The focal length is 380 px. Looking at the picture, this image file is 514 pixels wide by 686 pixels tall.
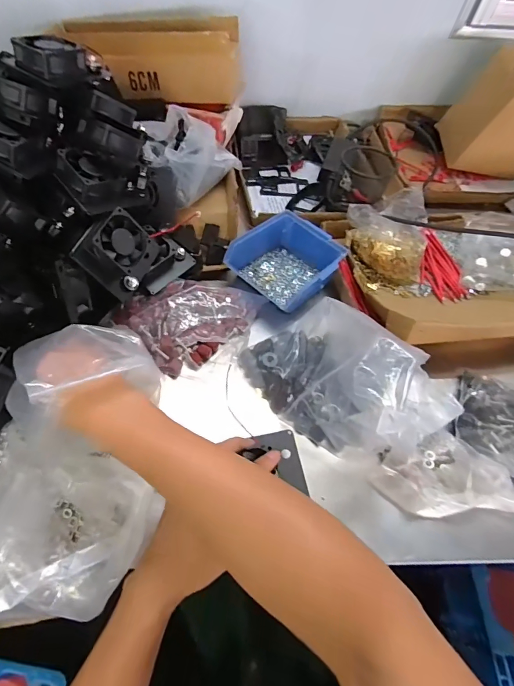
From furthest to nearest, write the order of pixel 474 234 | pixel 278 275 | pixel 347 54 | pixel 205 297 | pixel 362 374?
pixel 347 54
pixel 474 234
pixel 278 275
pixel 205 297
pixel 362 374

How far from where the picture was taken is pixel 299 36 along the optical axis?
2.396 feet

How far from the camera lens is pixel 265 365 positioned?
1.570ft

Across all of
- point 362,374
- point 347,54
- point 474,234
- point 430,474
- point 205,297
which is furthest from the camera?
point 347,54

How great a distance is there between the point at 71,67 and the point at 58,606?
548 mm

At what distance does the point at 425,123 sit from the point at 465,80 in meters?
0.14

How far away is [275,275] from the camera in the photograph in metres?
0.59

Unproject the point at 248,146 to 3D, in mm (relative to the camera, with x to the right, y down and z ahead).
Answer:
(-23, -377, 717)

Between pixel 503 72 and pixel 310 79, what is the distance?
0.33 meters

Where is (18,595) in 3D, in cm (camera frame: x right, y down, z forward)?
(-18.4, 19.3, 27.6)

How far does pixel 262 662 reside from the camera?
0.89 m

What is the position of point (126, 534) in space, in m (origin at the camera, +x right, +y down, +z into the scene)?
(-0.122, 0.174, 0.340)

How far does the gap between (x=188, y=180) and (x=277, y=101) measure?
42.1cm

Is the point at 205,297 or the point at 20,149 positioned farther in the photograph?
the point at 205,297

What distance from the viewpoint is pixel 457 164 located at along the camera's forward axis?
0.75 metres

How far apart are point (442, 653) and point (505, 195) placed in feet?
2.47

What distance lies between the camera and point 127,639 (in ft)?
0.99

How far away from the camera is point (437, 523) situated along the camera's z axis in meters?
0.44

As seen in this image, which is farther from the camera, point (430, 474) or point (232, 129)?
point (232, 129)

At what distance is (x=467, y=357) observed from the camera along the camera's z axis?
1.981ft

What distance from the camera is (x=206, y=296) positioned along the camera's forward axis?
1.661ft

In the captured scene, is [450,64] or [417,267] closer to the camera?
[417,267]

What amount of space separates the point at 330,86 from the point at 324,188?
26.6 cm
